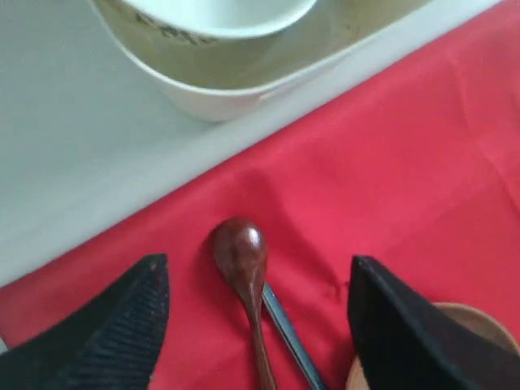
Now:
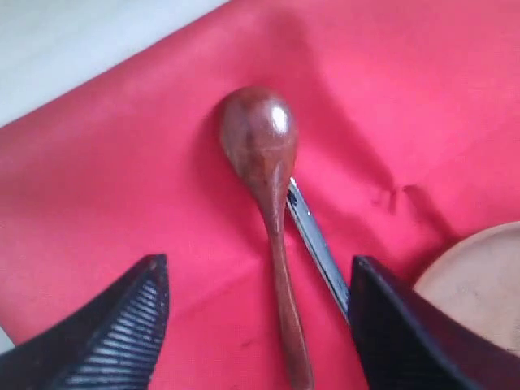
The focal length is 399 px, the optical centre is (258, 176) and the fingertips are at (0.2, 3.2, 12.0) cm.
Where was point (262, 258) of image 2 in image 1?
[245, 342]
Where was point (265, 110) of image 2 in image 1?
[244, 232]
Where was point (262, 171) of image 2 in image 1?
[243, 277]
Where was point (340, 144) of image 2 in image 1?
[298, 254]
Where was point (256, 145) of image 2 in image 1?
[239, 258]
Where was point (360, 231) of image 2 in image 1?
[316, 317]
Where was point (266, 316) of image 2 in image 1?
[250, 388]
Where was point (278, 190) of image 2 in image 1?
[255, 290]
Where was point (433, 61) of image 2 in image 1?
[357, 195]
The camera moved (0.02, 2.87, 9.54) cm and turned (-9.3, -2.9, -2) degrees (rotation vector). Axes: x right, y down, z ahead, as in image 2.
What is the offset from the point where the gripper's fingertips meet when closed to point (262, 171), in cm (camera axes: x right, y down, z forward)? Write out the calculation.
In image 1: (243, 277)
Lens distortion: small
Corrected for the turn = (243, 277) rotated by (9.3, 2.9, 2) degrees = (261, 210)
Parallax in y = 210 - 171 = 39 px
Pixels from centre = 210 - 176 = 34 px
Depth = (focal length × move down - pixels from centre × move ahead) / parallax = (399 × 2.87 - 34 × 9.54) / 39 = (1145.13 - 324.36) / 39 = 820.77 / 39 = 21.0 cm
Right of the camera = (x - centre x) × depth / focal length = (262 - 258) × 21.0 / 399 = 0.2 cm
Down from the camera = (y - centre y) × depth / focal length = (171 - 176) × 21.0 / 399 = -0.3 cm
From the fingertips = (right, down, depth) - fingertips = (0.2, -0.3, 21.0) - (0.2, 3.2, 12.0) = (0.0, -3.5, 9.0) cm
If I closed now, would that point be between the fingertips? no
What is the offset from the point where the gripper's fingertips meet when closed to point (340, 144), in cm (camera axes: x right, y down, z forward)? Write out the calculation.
In image 1: (298, 254)
Lens distortion: small
Corrected for the turn = (298, 254) rotated by (9.3, 2.9, 2) degrees = (316, 190)
Parallax in y = 190 - 144 = 46 px
Pixels from centre = 190 - 176 = 14 px
Depth = (focal length × move down - pixels from centre × move ahead) / parallax = (399 × 2.87 - 14 × 9.54) / 46 = (1145.13 - 133.56) / 46 = 1011.57 / 46 = 22.0 cm
Right of the camera = (x - centre x) × depth / focal length = (340 - 258) × 22.0 / 399 = 4.5 cm
Down from the camera = (y - centre y) × depth / focal length = (144 - 176) × 22.0 / 399 = -1.8 cm
From the fingertips = (right, down, depth) - fingertips = (4.5, -1.8, 22.0) - (0.2, 3.2, 12.0) = (4.3, -5.0, 10.0) cm
If I closed now, would that point be between the fingertips? no
